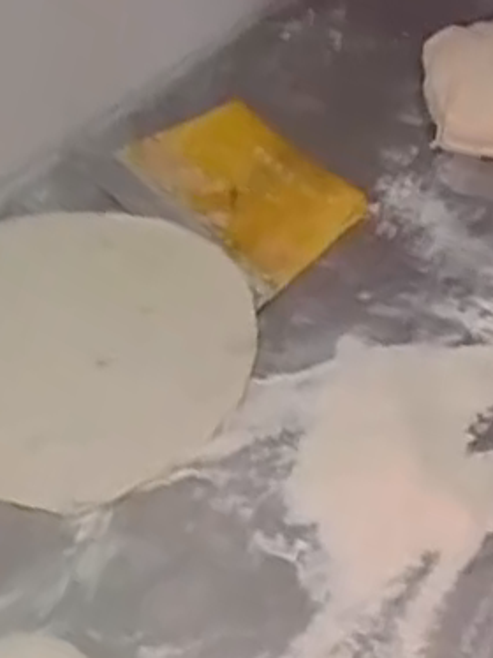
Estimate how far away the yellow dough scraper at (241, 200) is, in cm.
76.4
